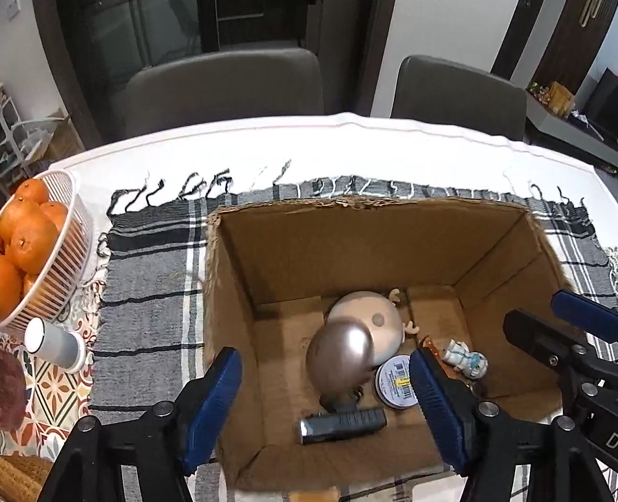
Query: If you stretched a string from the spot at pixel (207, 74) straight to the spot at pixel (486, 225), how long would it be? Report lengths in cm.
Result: 48 cm
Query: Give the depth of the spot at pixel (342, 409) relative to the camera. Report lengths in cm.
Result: 20 cm
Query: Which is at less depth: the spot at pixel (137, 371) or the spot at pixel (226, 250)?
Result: the spot at pixel (226, 250)
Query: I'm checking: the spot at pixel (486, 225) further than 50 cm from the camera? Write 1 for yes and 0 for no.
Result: 0
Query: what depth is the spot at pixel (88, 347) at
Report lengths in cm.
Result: 25 cm
